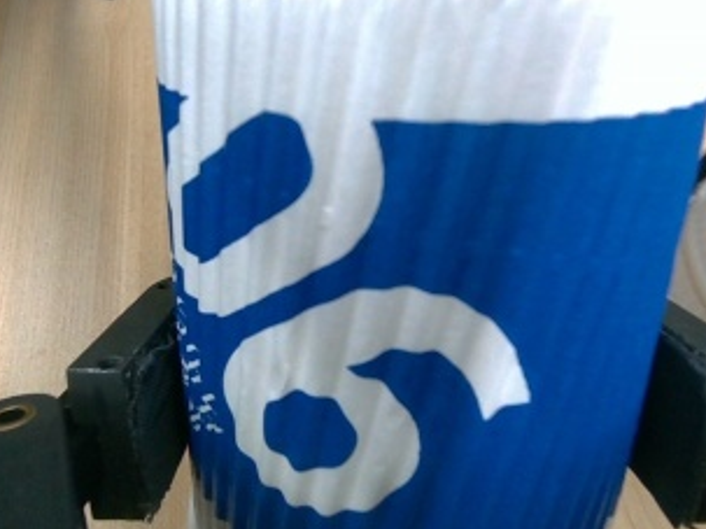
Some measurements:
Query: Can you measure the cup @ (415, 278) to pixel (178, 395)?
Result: It's about 0.045 m.
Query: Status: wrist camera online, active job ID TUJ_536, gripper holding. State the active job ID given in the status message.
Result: The active job ID is TUJ_536.
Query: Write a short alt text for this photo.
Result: A ribbed blue and white object with bold white lettering is held between two black gripper jaws.
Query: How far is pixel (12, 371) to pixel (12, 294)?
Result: Estimated: 0.026 m.
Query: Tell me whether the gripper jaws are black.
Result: Yes, the gripper jaws are black.
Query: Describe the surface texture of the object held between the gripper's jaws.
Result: Fine vertical ridges
